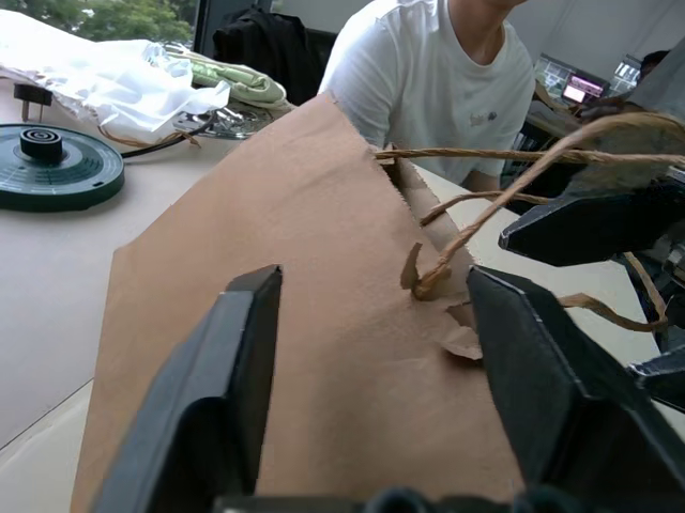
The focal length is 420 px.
[INFO] nearer the camera, pixel x=47, y=255 or pixel x=483, y=76: Pixel x=47, y=255
[INFO] pixel x=34, y=48-pixel x=49, y=445 closer to camera: Pixel x=49, y=445
[INFO] pixel x=513, y=112/pixel x=40, y=486 farther from lens: Pixel x=513, y=112
[INFO] pixel x=195, y=478 distance from lens: 6.2 centimeters
